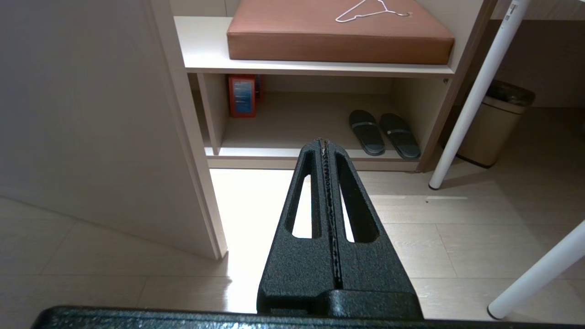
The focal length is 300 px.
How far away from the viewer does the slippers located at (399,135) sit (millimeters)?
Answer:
1170 mm
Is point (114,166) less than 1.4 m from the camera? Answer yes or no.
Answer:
Yes
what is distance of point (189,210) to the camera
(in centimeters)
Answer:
72.9 cm
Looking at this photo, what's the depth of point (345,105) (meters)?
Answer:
1.352 m
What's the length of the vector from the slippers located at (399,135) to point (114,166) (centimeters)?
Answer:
97.7 cm
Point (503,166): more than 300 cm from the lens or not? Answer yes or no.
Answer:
No
